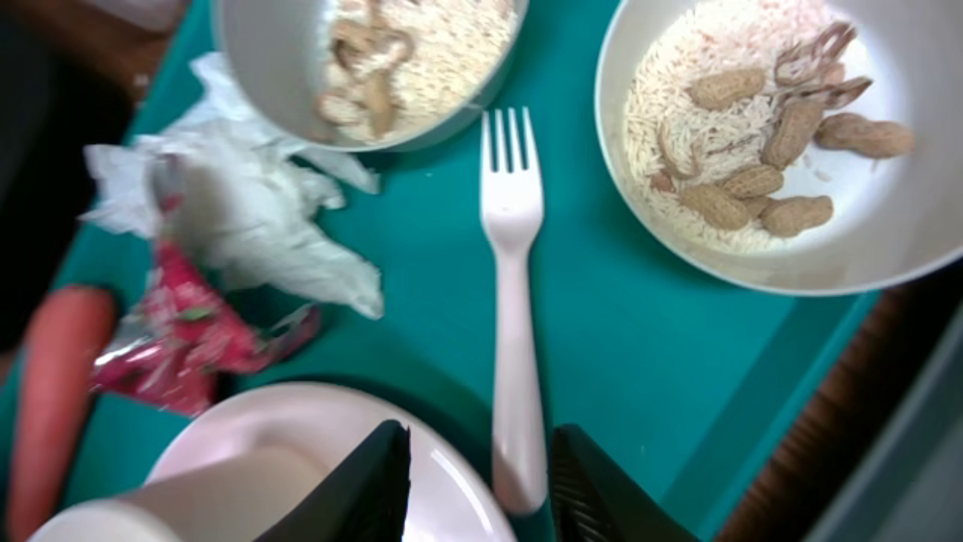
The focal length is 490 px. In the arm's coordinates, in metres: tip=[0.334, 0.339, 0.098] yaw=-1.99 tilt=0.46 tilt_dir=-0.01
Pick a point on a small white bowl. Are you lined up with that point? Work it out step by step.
Small white bowl: pixel (891, 238)
Where the gripper would land: (527, 356)
Error right in the image ≈ 0.114 m
Error up in the image ≈ 0.044 m
Image right, in the arm's axes = (cos(yaw), sin(yaw)) = (cos(-1.99), sin(-1.99)) = (-0.407, -0.913)
Image up, in the arm's axes = (-sin(yaw), cos(yaw)) = (0.913, -0.407)
Move = error right × image right + error up × image up = 0.114 × (-0.407, -0.913) + 0.044 × (0.913, -0.407) = (-0.006, -0.122) m
Goal = tip + move = (0.334, 0.339) + (-0.006, -0.122) = (0.328, 0.217) m
Distance to move = √((-0.006)² + (-0.122)²) = 0.122 m
Lined up (within 0.02 m)? 0.122 ≥ 0.02, so no
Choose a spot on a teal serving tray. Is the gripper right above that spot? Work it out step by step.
Teal serving tray: pixel (686, 360)
Where the gripper would land: (527, 356)
Error right in the image ≈ 0.061 m
Error up in the image ≈ -0.001 m
Image right, in the arm's axes = (cos(yaw), sin(yaw)) = (cos(-1.99), sin(-1.99)) = (-0.407, -0.913)
Image up, in the arm's axes = (-sin(yaw), cos(yaw)) = (0.913, -0.407)
Move = error right × image right + error up × image up = 0.061 × (-0.407, -0.913) + (-0.001) × (0.913, -0.407) = (-0.026, -0.055) m
Goal = tip + move = (0.334, 0.339) + (-0.026, -0.055) = (0.308, 0.284) m
Distance to move = √((-0.026)² + (-0.055)²) = 0.061 m
Lined up (within 0.02 m)? 0.061 ≥ 0.02, so no
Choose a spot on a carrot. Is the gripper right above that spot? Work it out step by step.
Carrot: pixel (71, 324)
Where the gripper would land: (527, 356)
Error right in the image ≈ -0.215 m
Error up in the image ≈ 0.007 m
Image right, in the arm's axes = (cos(yaw), sin(yaw)) = (cos(-1.99), sin(-1.99)) = (-0.407, -0.913)
Image up, in the arm's axes = (-sin(yaw), cos(yaw)) = (0.913, -0.407)
Move = error right × image right + error up × image up = -0.215 × (-0.407, -0.913) + 0.007 × (0.913, -0.407) = (0.094, 0.193) m
Goal = tip + move = (0.334, 0.339) + (0.094, 0.193) = (0.428, 0.532) m
Distance to move = √(0.094² + 0.193²) = 0.215 m
Lined up (within 0.02 m)? 0.215 ≥ 0.02, so no
